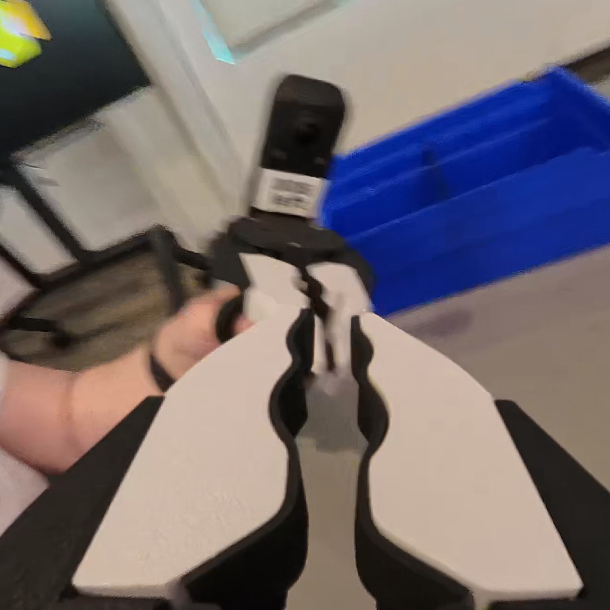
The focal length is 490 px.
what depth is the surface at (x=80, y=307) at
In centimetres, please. About 306.7 centimetres
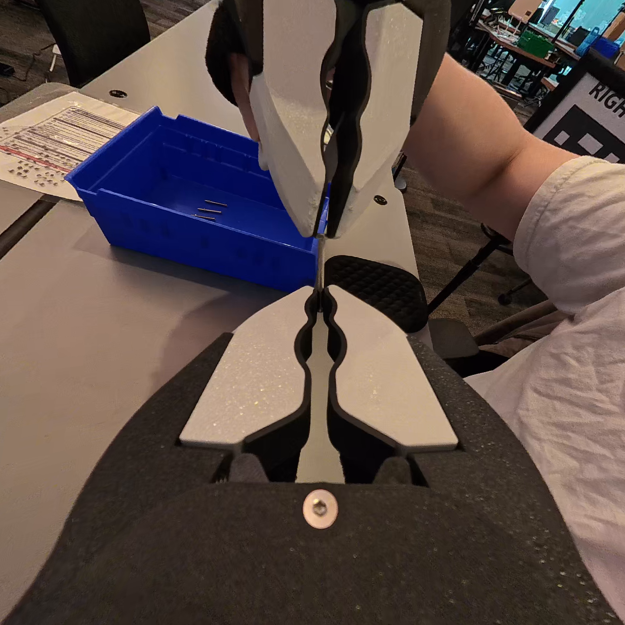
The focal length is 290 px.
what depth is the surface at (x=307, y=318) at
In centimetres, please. About 10.4 centimetres
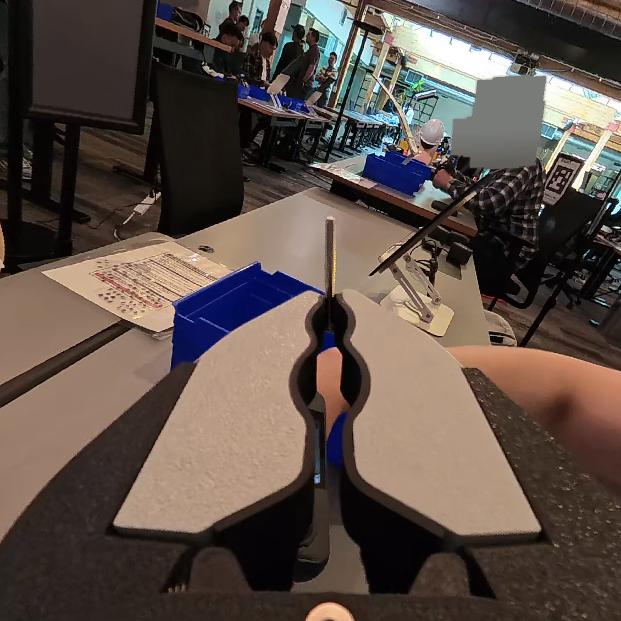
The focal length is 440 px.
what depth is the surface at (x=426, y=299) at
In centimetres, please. About 118.3 centimetres
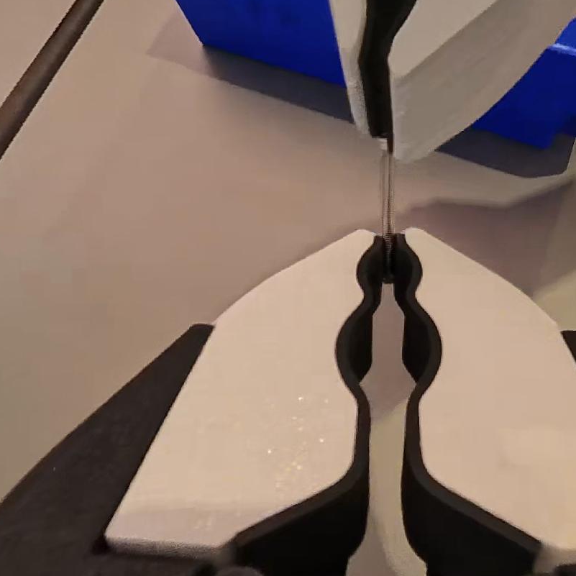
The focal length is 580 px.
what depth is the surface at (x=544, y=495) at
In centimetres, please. About 6.5 centimetres
